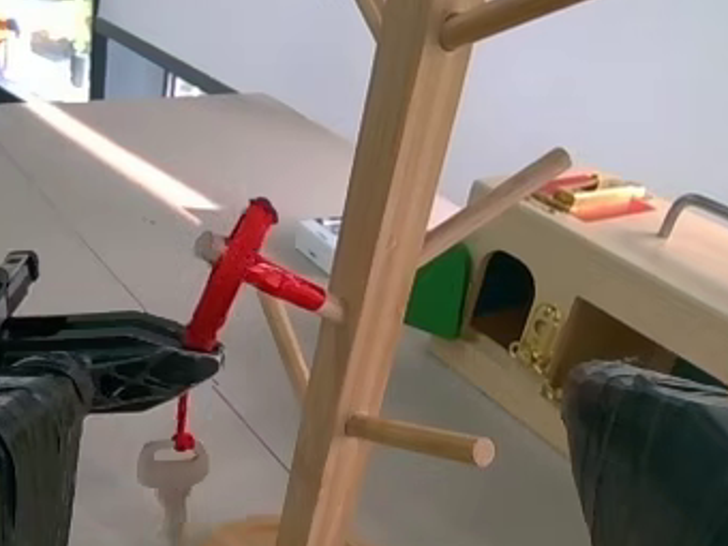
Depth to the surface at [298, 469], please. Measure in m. ~0.293 meters
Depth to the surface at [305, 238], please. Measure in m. ~0.666 meters
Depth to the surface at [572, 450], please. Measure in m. ~0.107 meters
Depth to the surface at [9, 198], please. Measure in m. ~0.677 meters
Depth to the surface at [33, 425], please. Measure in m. ~0.076 meters
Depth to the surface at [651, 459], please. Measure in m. ~0.085 meters
